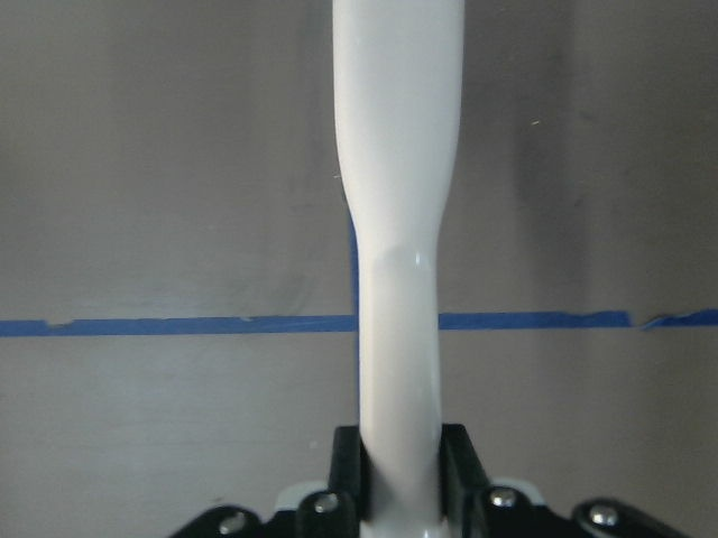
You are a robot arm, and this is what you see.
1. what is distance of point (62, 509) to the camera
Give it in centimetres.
32.4 centimetres
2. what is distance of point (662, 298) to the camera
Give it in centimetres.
29.2 centimetres
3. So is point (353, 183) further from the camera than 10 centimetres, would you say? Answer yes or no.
Yes
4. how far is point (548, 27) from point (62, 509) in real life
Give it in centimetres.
40.4 centimetres
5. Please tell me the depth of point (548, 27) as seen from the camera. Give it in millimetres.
279 millimetres
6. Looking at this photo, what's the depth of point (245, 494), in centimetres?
31.7 centimetres
